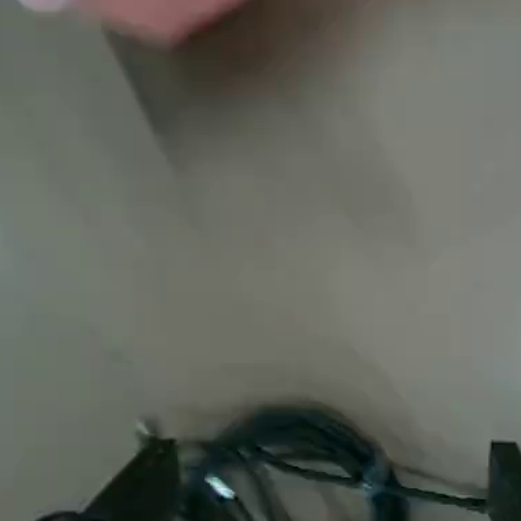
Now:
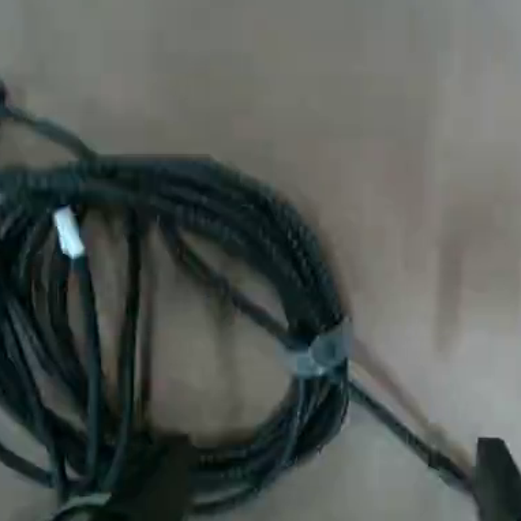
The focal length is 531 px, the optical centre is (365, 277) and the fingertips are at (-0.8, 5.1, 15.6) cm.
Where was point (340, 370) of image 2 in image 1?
[389, 483]
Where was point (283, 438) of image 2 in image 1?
out of view
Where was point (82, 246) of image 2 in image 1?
[229, 489]
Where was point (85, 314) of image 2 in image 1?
out of view
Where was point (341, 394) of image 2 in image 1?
[398, 496]
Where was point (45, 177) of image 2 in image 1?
[193, 462]
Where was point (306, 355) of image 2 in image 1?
[365, 486]
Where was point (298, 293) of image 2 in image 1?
[348, 458]
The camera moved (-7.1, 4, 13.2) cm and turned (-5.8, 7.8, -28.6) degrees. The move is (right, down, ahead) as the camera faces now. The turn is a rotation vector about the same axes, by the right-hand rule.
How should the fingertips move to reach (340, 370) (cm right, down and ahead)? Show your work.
In image 1: (389, 483)
Lens distortion: small
Corrected for the turn = (389, 483) rotated by (5.8, -7.8, 28.6) degrees = (233, 397)
Shift in x = 233 − 340 = -107 px
Pixels from centre = 233 − 365 = -132 px
Depth = (focal length × move right − pixels from centre × move ahead) ÷ shift = (531 × (-7.1) − (-132) × 13.2) ÷ (-107) = (-3770.1 − (-1742.4)) ÷ (-107) = -2027.7 ÷ (-107) = 19.0 cm
Right of the camera = (x − centre x) × depth ÷ focal length = (340 − 365) × 19.0 ÷ 531 = -0.9 cm
Down from the camera = (y − centre y) × depth ÷ focal length = (370 − 277) × 19.0 ÷ 531 = 3.3 cm
From the fingertips = (right, down, depth) − fingertips = (-0.9, 3.3, 19.0) − (-0.8, 5.1, 15.6) = (-0.1, -1.8, 3.4) cm
Between the fingers? no
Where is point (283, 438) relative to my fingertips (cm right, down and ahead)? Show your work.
In image 1: out of view, so can't triangulate
Depth by eye ≈ 19.7 cm
Right of the camera = (x − centre x) × depth ÷ focal length = (283 − 365) × 19.7 ÷ 531 = -3.0 cm
Down from the camera = (y − centre y) × depth ÷ focal length = (438 − 277) × 19.7 ÷ 531 = 6.0 cm
From the fingertips = (right, down, depth) − fingertips = (-3.0, 6.0, 19.7) − (-0.8, 5.1, 15.6) = (-2.2, 0.9, 4.1) cm
Between the fingers? no
